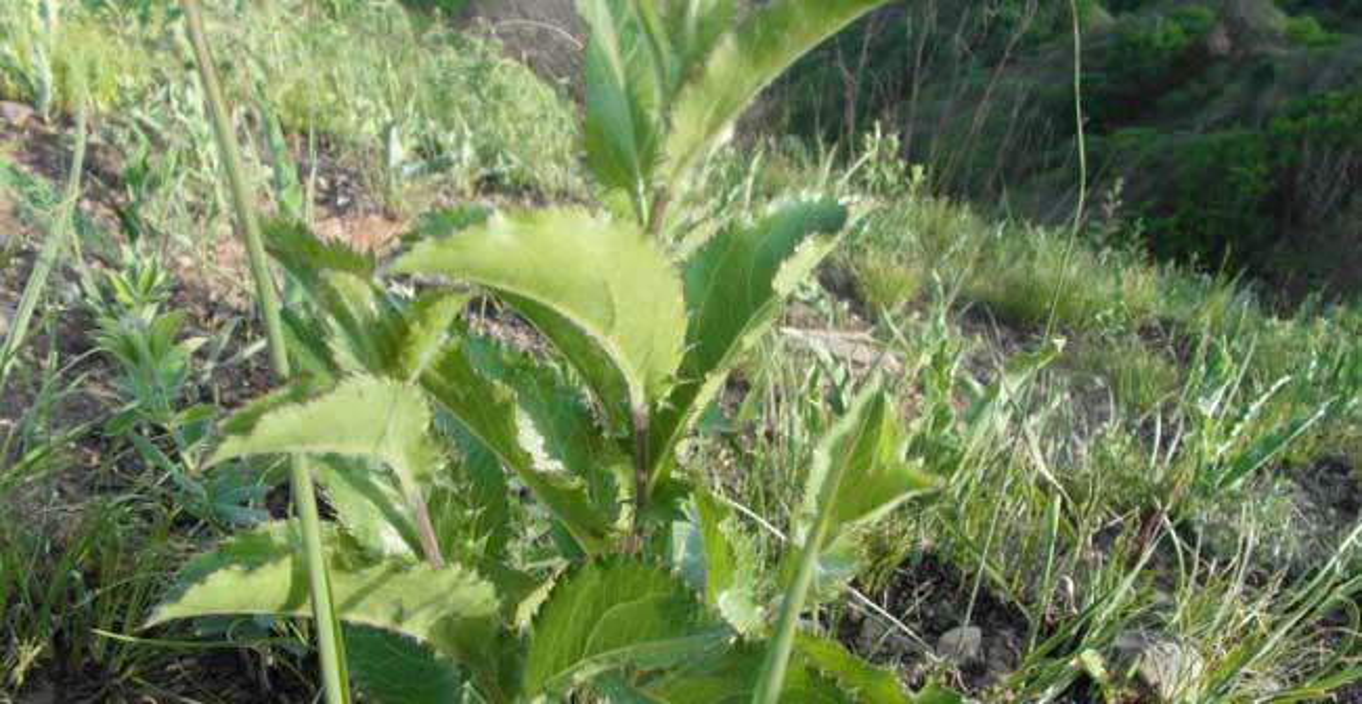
distance from camera to the sunlit leaf at (614, 625) ... 577 mm
